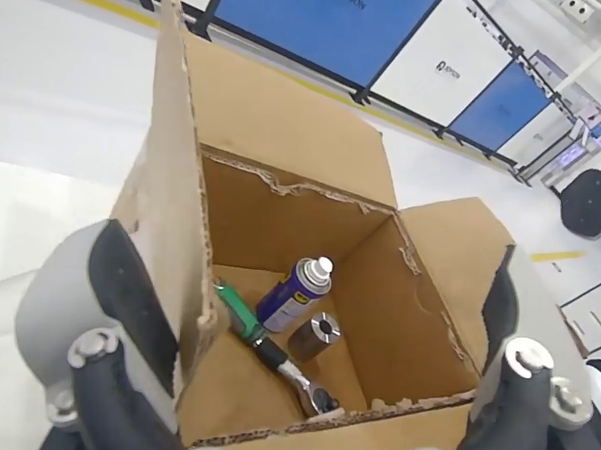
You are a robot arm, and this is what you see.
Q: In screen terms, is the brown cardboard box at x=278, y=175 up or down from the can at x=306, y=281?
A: up
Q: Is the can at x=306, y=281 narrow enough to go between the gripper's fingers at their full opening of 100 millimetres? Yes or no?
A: yes
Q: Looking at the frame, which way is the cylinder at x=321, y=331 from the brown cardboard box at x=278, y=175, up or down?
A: down
